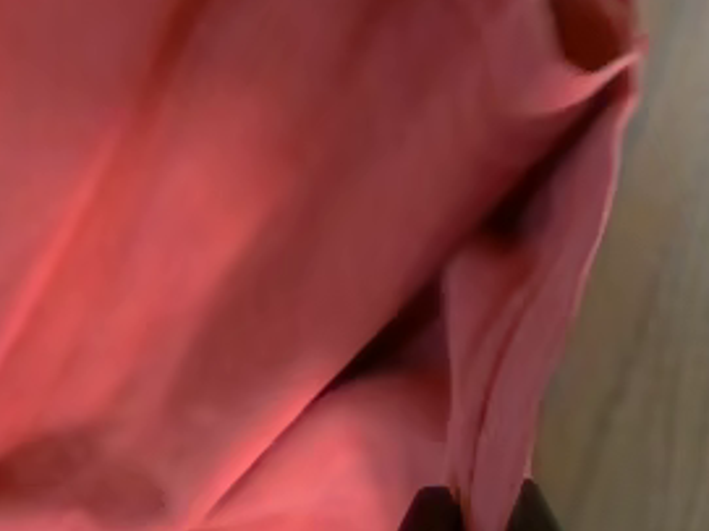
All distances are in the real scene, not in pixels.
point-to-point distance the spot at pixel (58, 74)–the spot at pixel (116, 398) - 9 cm
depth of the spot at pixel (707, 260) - 16 cm
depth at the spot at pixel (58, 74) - 19 cm
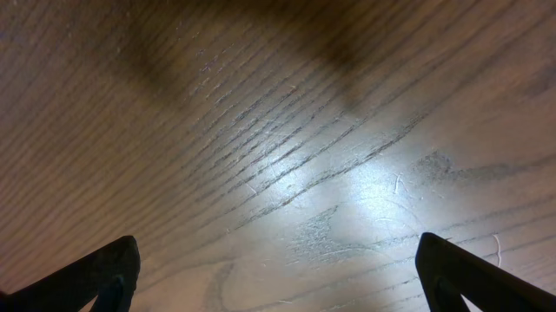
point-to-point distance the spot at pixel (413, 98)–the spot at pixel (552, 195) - 9 cm
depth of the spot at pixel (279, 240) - 16 cm
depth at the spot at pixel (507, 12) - 10 cm
